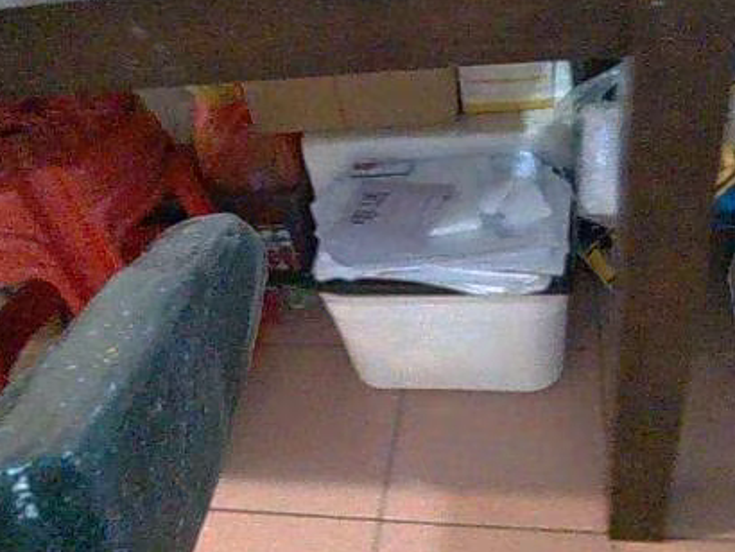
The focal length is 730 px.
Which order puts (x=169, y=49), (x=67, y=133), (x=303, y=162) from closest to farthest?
1. (x=169, y=49)
2. (x=67, y=133)
3. (x=303, y=162)

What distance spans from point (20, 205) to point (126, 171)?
0.12 m

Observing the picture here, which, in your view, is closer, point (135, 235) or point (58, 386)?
point (58, 386)

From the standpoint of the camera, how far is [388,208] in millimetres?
966

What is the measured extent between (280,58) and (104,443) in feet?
1.49

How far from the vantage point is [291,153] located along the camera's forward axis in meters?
1.16

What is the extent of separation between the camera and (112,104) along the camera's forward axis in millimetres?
898

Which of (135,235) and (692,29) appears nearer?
(692,29)

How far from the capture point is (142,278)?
8.1cm

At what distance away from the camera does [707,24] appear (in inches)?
16.13

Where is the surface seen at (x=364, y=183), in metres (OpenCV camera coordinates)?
(-0.003, -0.130, 1.017)

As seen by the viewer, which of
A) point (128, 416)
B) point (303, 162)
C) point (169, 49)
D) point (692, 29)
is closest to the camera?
point (128, 416)

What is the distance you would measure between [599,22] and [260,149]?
2.579 feet

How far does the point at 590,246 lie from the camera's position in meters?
1.03

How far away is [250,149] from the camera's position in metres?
1.15

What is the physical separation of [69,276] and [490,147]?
0.56 m

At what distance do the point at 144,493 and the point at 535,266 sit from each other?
0.82m

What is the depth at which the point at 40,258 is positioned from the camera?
836 mm

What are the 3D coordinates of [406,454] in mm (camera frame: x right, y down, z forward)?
(53, 237, 1001)

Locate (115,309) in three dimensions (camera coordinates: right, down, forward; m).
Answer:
(-0.025, 0.003, 0.075)

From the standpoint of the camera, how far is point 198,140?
1.15 meters

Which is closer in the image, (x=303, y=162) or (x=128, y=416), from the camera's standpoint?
(x=128, y=416)

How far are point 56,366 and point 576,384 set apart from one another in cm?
102.1
